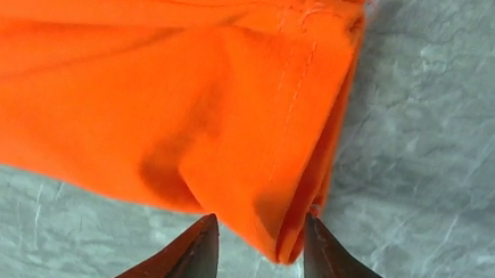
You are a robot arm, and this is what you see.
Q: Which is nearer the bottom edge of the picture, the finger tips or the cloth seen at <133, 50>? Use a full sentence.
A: The finger tips are nearer the bottom of the picture than the cloth seen at <133, 50>.
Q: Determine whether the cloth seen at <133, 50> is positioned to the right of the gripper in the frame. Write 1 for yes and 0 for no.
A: 0
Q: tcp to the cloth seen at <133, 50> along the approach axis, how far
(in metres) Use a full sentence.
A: The cloth seen at <133, 50> lies ahead of the gripper tips, along the gripper axis, by 0.050 m.
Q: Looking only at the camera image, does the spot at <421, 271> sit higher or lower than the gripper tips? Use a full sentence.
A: In the camera image, the spot at <421, 271> appears lower than the gripper tips.
